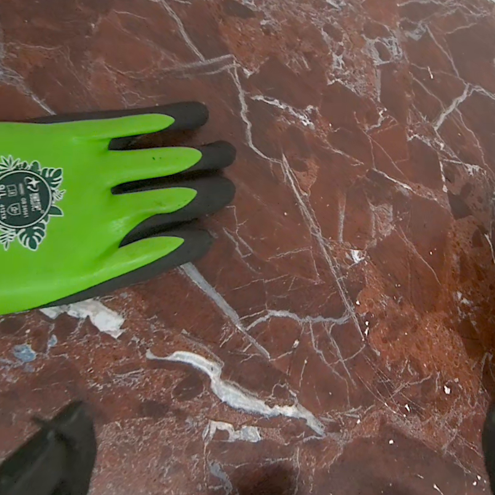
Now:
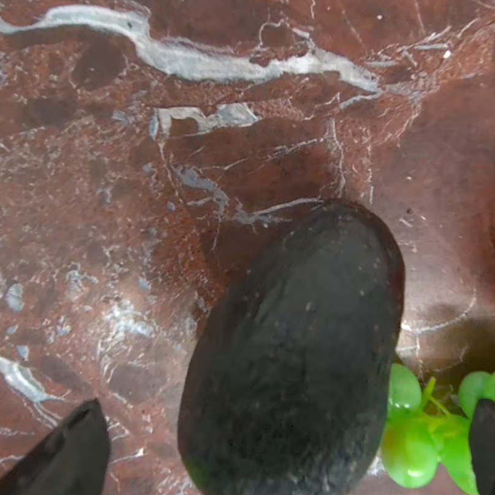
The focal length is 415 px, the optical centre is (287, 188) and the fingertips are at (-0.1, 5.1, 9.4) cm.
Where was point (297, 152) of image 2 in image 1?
[276, 464]
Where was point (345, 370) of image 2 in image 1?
out of view
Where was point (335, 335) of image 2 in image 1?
out of view
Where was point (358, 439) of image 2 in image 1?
out of view
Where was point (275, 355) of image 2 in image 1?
out of view
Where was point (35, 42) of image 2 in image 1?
[161, 367]
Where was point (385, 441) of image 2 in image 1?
out of view
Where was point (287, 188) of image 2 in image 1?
[265, 488]
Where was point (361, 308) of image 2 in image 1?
out of view
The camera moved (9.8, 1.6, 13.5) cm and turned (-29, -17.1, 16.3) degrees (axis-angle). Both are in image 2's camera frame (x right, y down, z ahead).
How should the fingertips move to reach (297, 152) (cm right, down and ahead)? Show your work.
In image 1: (276, 464)
Lens distortion: small
With the camera's turn undone = (276, 464) rotated by (29, 17.1, -16.3) degrees = (437, 206)
Disparity in x = 437 - 297 = 140 px
Pixels from centre = 437 - 287 = 150 px
Depth = (focal length × move right - pixels from centre × move ahead) / disparity = (415 × 9.8 - 150 × 13.5) / 140 = (4067 - 2025) / 140 = 2042 / 140 = 14.6 cm
Right of the camera = (x - centre x) × depth / focal length = (297 - 287) × 14.6 / 415 = 0.4 cm
Down from the camera = (y - centre y) × depth / focal length = (152 - 188) × 14.6 / 415 = -1.3 cm
From the fingertips = (right, down, depth) - fingertips = (0.4, -1.3, 14.6) - (-0.1, 5.1, 9.4) = (0.5, -6.4, 5.2) cm
If I closed now, would that point be between the fingertips? no
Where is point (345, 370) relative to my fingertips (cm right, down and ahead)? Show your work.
In image 1: out of view, so can't triangulate
Estimated depth ≈ 10.6 cm
Right of the camera ≈ 1.5 cm
Down from the camera ≈ 4.3 cm
From the fingertips = (right, down, depth) - fingertips = (1.5, 4.3, 10.6) - (-0.1, 5.1, 9.4) = (1.6, -0.8, 1.2) cm
If I closed now, would that point be between the fingertips? maybe
